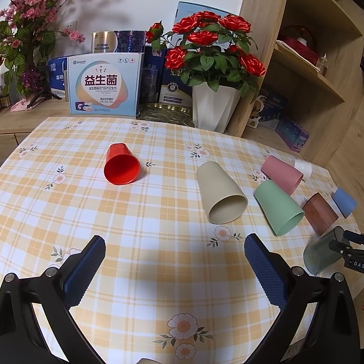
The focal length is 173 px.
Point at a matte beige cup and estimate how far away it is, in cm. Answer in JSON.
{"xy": [221, 193], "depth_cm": 25.6}
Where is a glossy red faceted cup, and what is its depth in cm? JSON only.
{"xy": [121, 167], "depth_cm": 33.2}
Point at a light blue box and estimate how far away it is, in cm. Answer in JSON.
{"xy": [104, 84], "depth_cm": 48.4}
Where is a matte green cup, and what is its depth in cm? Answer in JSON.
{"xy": [278, 207], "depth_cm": 27.7}
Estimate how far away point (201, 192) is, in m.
0.305
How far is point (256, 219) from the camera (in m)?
0.314
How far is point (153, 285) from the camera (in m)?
0.204
